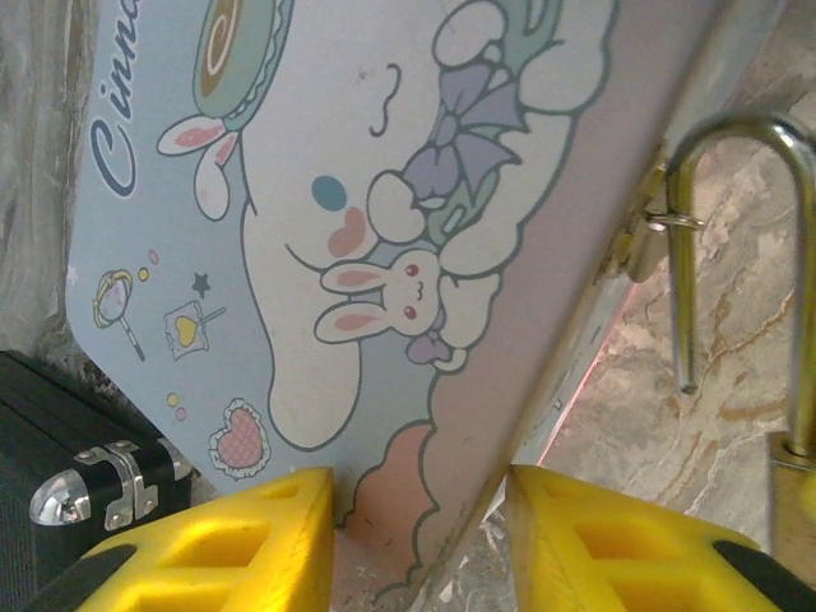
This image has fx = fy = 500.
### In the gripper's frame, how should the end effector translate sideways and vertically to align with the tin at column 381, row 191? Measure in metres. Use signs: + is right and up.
(-0.007, 0.054)

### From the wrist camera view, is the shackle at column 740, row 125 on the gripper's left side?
No.

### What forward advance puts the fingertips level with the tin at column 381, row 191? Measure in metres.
0.012

